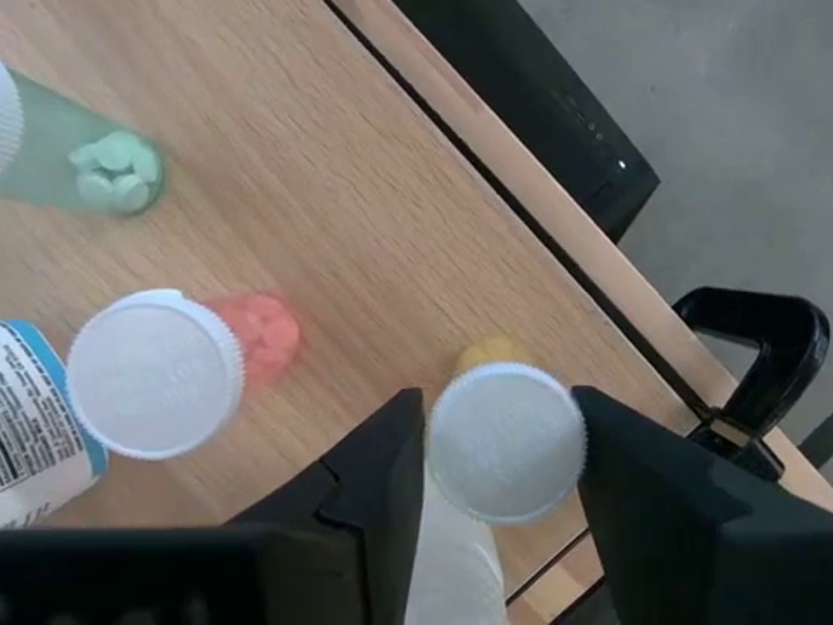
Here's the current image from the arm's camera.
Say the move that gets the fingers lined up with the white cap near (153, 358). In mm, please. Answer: left by 57 millimeters; up by 18 millimeters
